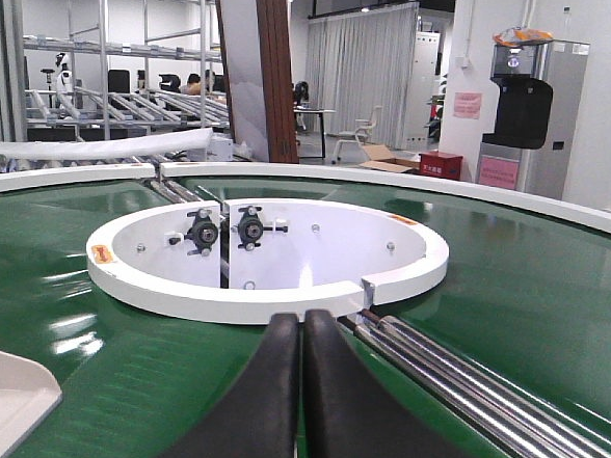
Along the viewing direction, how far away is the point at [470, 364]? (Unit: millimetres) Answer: 625 mm
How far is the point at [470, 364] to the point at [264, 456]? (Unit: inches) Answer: 24.0 in
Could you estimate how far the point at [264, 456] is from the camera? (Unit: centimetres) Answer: 6.4 cm
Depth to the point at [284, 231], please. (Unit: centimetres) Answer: 121.2 cm
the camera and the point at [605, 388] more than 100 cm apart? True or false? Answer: false
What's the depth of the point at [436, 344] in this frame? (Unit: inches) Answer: 26.2 in
